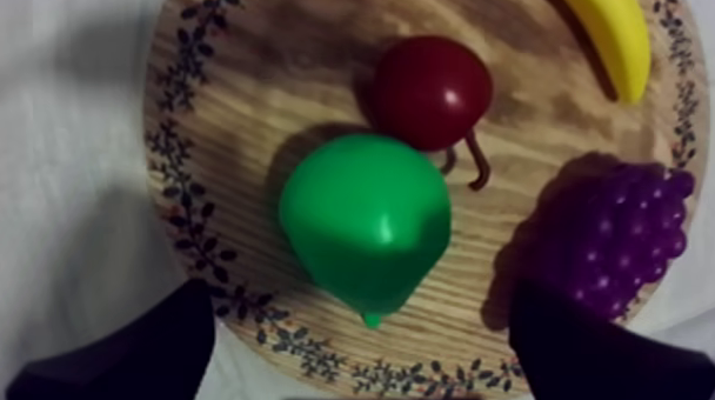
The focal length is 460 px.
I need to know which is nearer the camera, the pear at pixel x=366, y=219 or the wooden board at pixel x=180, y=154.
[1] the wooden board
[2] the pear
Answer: [2]
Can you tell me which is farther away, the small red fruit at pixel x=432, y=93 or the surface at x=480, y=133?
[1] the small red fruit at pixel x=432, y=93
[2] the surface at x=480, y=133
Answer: [2]
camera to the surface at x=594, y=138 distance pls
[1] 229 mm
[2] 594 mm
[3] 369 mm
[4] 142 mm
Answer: [1]
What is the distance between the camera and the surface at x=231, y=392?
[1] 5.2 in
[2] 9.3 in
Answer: [2]
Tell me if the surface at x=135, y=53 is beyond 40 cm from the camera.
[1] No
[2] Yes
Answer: [1]
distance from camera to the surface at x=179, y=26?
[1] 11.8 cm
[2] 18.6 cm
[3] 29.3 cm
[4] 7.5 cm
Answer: [2]
